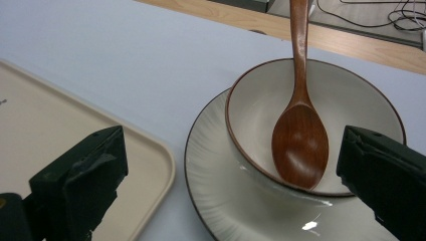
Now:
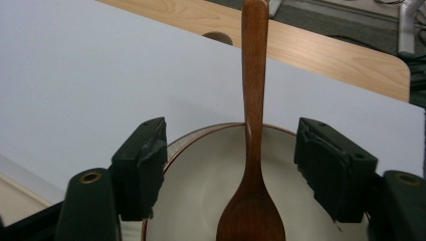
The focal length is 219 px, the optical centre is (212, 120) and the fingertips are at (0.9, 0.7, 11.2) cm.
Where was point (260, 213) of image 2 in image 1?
[306, 116]
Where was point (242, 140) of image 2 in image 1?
[291, 71]
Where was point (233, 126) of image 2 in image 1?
[282, 59]
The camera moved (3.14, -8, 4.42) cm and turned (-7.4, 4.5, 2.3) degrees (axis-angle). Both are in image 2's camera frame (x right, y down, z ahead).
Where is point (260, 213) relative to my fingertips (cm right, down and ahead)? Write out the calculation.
Match in image 1: (306, 116)
Lens distortion: small
With the camera's turn undone = (306, 116) rotated by (7.4, -4.5, -2.3) degrees = (286, 85)
Disparity in y = 85 - 213 = -128 px
Pixels from centre = 85 - 120 = -35 px
Depth = (focal length * move down - pixels from centre * move ahead) / disparity = (219 * (-8) - (-35) * 4.42) / (-128) = (-1752 - (-154.7)) / (-128) = -1597.3 / (-128) = 12.5 cm
Right of the camera = (x - centre x) * depth / focal length = (260 - 212) * 12.5 / 219 = 2.7 cm
Down from the camera = (y - centre y) * depth / focal length = (213 - 120) * 12.5 / 219 = 5.3 cm
Offset = (right, down, depth) - fingertips = (2.7, 5.3, 12.5) - (0.9, 0.7, 11.2) = (1.8, 4.6, 1.3) cm
Between the fingers? no
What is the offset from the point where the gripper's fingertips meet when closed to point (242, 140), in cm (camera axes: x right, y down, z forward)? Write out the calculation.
Match in image 1: (291, 71)
Lens distortion: small
With the camera's turn undone = (291, 71) rotated by (7.4, -4.5, -2.3) degrees = (272, 39)
Disparity in y = 39 - 140 = -101 px
Pixels from centre = 39 - 120 = -81 px
Depth = (focal length * move down - pixels from centre * move ahead) / disparity = (219 * (-8) - (-81) * 4.42) / (-101) = (-1752 - (-358.02)) / (-101) = -1393.98 / (-101) = 13.8 cm
Right of the camera = (x - centre x) * depth / focal length = (242 - 212) * 13.8 / 219 = 1.9 cm
Down from the camera = (y - centre y) * depth / focal length = (140 - 120) * 13.8 / 219 = 1.3 cm
Offset = (right, down, depth) - fingertips = (1.9, 1.3, 13.8) - (0.9, 0.7, 11.2) = (1.0, 0.6, 2.6) cm
Between the fingers? no
